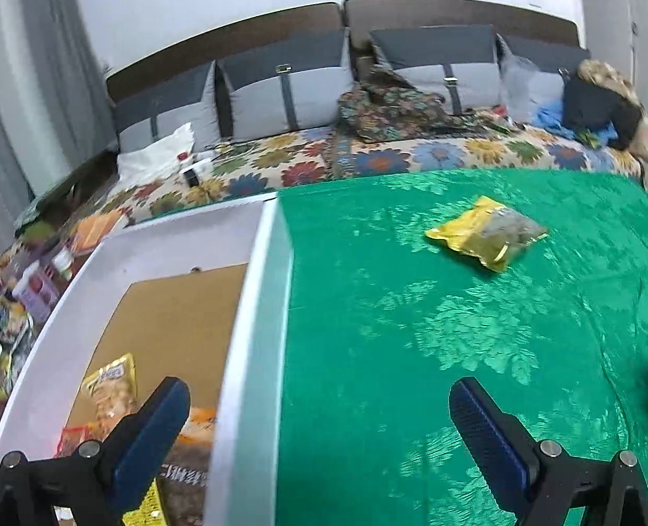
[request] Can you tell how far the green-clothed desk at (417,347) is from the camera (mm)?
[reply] 316 mm
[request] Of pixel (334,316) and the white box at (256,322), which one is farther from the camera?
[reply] pixel (334,316)
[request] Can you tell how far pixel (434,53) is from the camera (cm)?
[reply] 107.3 cm
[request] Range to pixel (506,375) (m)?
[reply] 0.268 m
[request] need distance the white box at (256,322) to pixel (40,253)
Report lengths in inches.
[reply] 34.1 in
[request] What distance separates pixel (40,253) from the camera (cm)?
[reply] 66.3 cm
